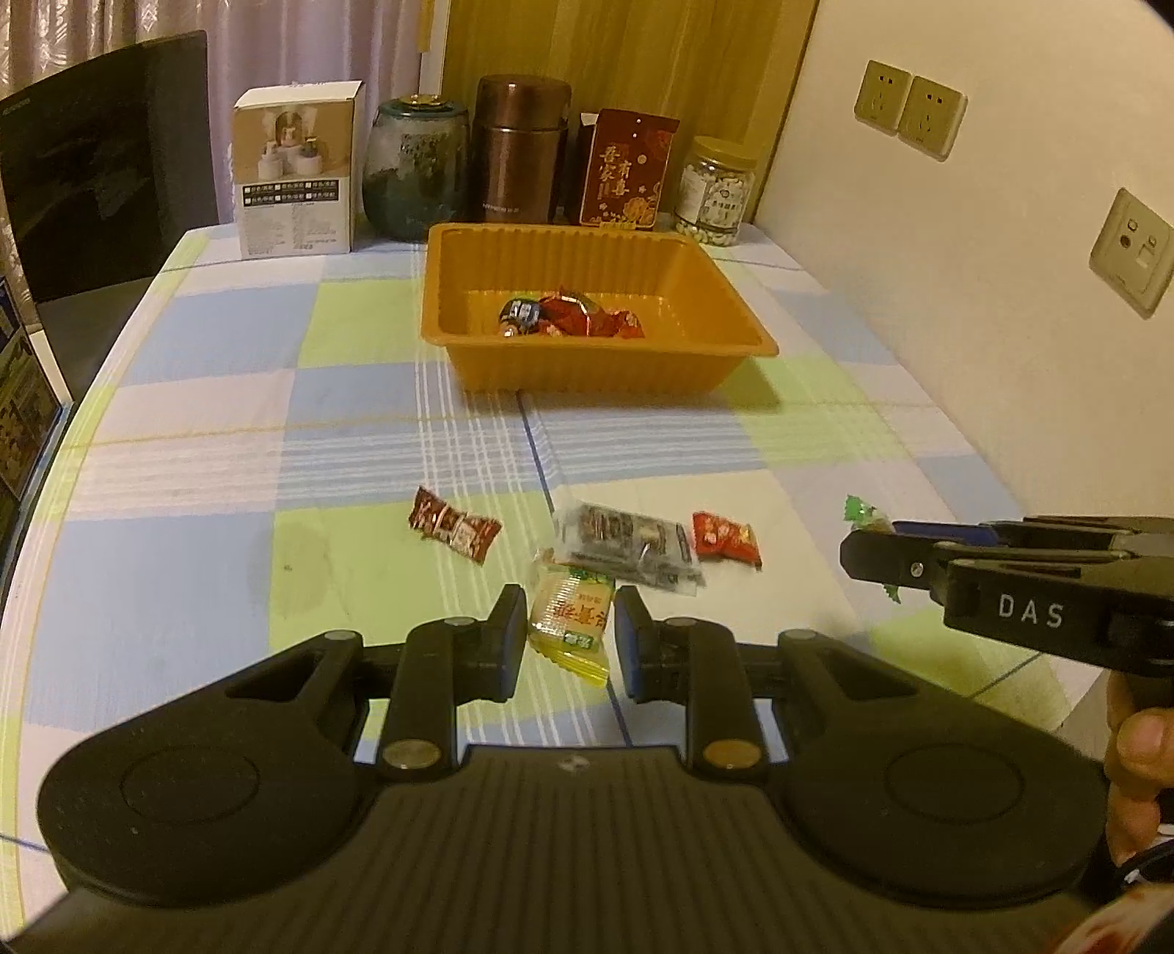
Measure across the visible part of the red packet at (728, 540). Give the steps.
Actual size ≈ 4.1 cm
Edges: (692, 534), (757, 545)
Size in the image = √((757 − 692)² + (545 − 534)²) = 66 px
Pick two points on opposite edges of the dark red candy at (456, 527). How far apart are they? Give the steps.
Actual size ≈ 5.3 cm
Edges: (413, 505), (491, 545)
Size in the image = √((491 − 413)² + (545 − 505)²) = 88 px
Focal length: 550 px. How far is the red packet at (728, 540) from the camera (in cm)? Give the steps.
Distance from the camera = focal length × actual size ÷ size in the image = 550 × 4.1 ÷ 66 = 34.2 cm
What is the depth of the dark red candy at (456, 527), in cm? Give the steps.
Distance from the camera = focal length × actual size ÷ size in the image = 550 × 5.3 ÷ 88 = 33.1 cm
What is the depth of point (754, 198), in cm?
77.2
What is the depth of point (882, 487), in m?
0.408
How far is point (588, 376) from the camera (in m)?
0.412
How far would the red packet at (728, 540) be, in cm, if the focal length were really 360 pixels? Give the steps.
Distance from the camera = focal length × actual size ÷ size in the image = 360 × 4.1 ÷ 66 = 22.4 cm
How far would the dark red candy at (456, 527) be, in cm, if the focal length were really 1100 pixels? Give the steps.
Distance from the camera = focal length × actual size ÷ size in the image = 1100 × 5.3 ÷ 88 = 66.2 cm
